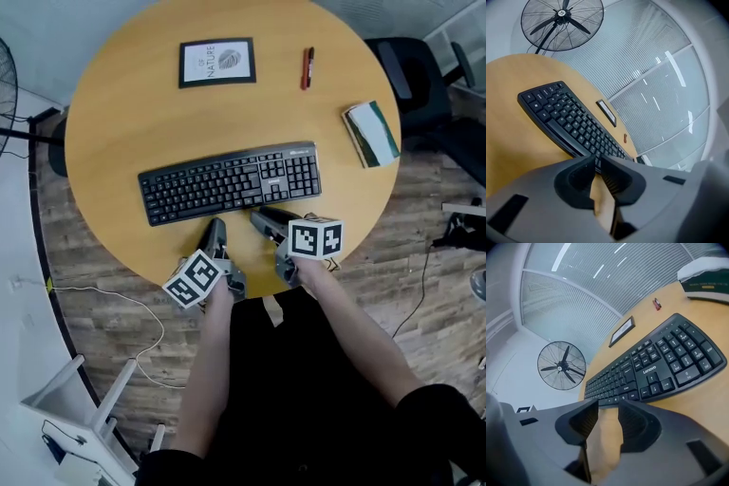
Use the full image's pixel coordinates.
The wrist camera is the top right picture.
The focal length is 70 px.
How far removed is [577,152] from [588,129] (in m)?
0.06

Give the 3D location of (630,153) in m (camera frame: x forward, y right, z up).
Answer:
(0.453, 0.153, -0.208)

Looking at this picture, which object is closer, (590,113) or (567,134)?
(567,134)

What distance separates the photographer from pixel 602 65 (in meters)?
0.69

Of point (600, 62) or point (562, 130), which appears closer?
point (562, 130)

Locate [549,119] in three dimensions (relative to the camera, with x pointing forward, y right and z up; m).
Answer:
(0.104, -0.103, 0.005)

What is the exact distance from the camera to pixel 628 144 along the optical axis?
1.742 feet

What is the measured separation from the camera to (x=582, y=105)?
20.1 centimetres

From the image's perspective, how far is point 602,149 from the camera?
17.9 centimetres

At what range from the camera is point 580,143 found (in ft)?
0.45

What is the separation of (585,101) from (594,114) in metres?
0.07

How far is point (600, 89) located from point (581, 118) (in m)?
0.75

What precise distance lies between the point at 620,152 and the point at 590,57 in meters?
0.97

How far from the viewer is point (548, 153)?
3.49 inches

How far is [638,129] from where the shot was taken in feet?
3.22

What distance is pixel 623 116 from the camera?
92.7 cm

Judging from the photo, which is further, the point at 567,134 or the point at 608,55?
the point at 608,55
